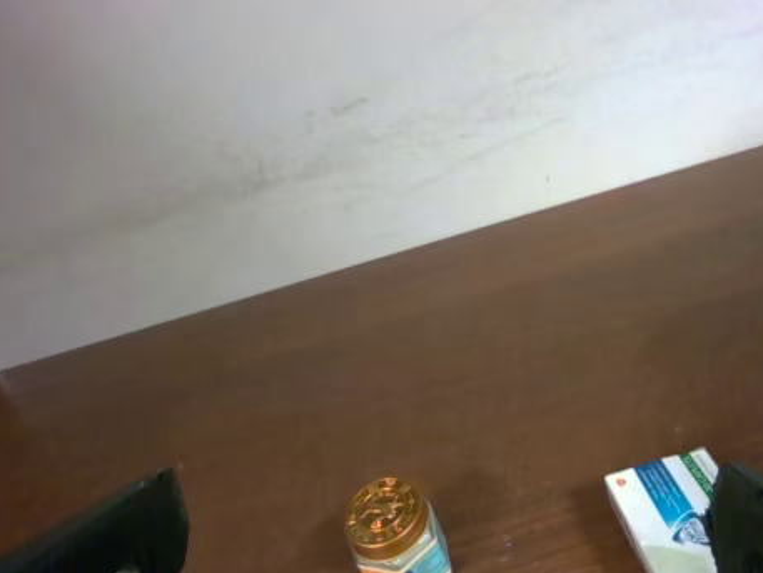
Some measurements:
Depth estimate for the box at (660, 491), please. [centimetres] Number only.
24.6
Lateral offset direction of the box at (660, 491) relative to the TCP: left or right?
right
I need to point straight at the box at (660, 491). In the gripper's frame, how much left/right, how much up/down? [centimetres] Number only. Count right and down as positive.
[9.5, 11.3]
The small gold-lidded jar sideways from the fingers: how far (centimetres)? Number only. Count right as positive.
-2.5
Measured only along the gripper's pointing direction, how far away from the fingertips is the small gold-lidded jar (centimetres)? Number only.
9.7
